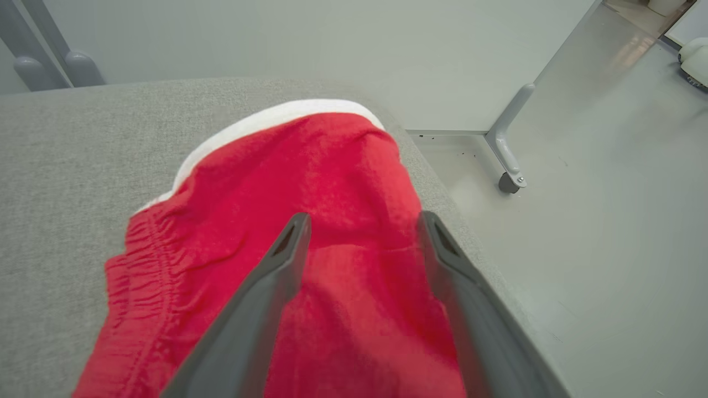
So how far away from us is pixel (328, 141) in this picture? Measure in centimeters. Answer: About 14.0 cm from the camera.
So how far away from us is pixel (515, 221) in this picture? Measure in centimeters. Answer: About 71.0 cm from the camera.
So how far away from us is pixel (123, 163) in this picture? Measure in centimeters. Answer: About 18.7 cm from the camera.
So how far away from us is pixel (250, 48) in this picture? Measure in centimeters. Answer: About 49.4 cm from the camera.
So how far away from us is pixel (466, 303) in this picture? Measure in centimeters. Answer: About 7.1 cm from the camera.
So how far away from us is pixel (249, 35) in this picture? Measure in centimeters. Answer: About 47.6 cm from the camera.
